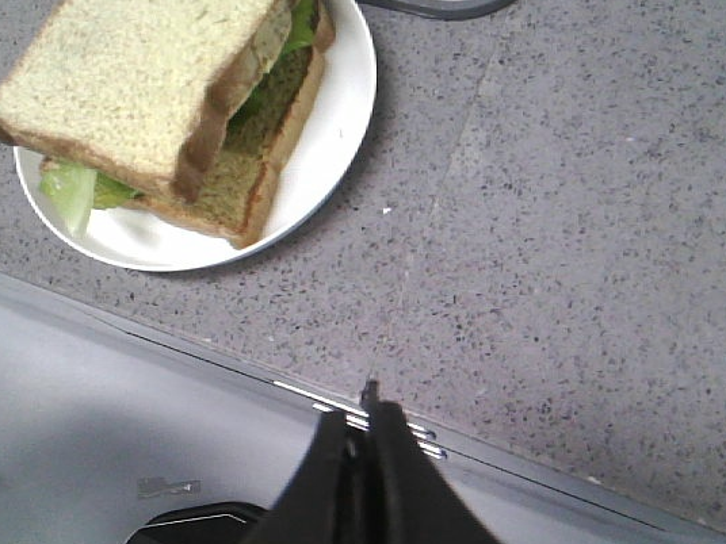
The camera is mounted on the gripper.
> Distance of pixel <110, 417> from the lens in inches?
45.9
> What is the distance between the camera and pixel <592, 466> in inches?
10.3
> Estimate the distance from the camera to pixel <156, 429>. Measure in inches.
45.2
> Range to pixel <432, 222> in inches?
12.0
